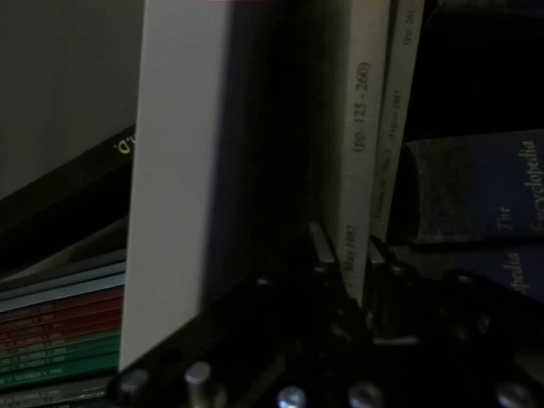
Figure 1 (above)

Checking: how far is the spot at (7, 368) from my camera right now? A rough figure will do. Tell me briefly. 273 mm.
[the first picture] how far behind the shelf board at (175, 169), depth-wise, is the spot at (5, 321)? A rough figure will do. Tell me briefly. Just about 149 mm.
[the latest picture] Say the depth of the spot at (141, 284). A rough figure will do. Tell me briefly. The spot at (141, 284) sits about 115 mm away.
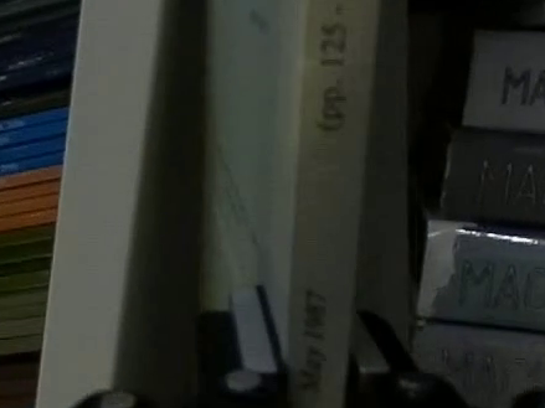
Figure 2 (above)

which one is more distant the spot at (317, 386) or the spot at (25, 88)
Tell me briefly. the spot at (25, 88)
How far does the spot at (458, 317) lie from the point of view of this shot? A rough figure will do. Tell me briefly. 379 mm.
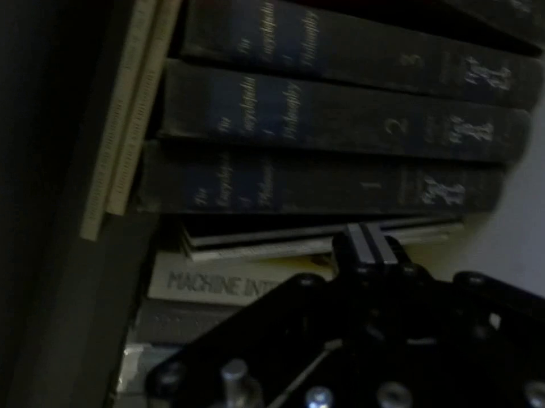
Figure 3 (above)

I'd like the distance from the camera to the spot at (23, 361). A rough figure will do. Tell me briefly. I'd estimate 453 mm.
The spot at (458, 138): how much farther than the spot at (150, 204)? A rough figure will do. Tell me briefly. Around 56 mm deeper.
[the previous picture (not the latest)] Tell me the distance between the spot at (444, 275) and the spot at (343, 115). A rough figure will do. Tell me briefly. Around 255 mm.
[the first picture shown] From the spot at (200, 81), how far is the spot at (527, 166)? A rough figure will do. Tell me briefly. 143 mm
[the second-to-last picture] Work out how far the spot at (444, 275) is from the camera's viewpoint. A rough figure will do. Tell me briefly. Maybe 377 mm.
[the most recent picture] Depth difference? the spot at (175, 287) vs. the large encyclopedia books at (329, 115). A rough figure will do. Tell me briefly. Roughly 69 mm.
